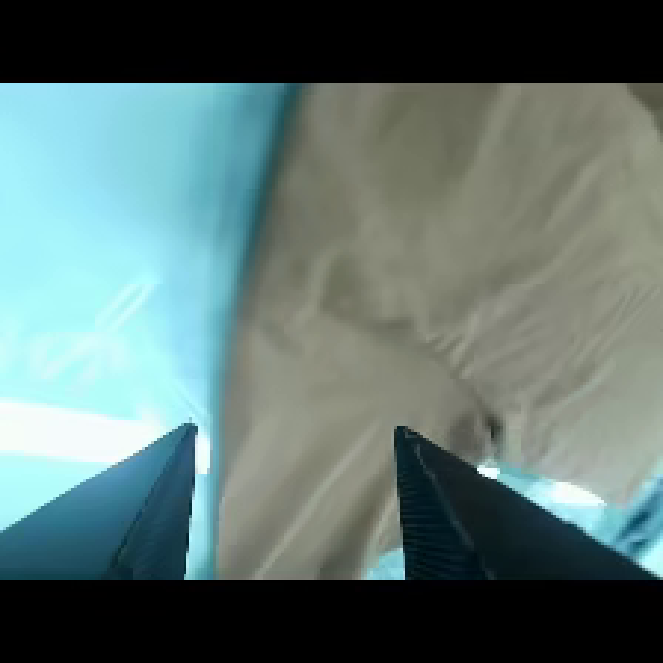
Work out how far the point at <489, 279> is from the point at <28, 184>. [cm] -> Approximately 22.5 cm
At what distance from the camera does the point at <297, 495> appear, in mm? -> Approximately 351 mm
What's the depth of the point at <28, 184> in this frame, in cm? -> Approximately 19.1 cm
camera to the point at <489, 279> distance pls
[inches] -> Approximately 13.6 in
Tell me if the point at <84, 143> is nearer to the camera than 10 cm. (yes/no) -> No
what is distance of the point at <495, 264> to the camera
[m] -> Approximately 0.341 m
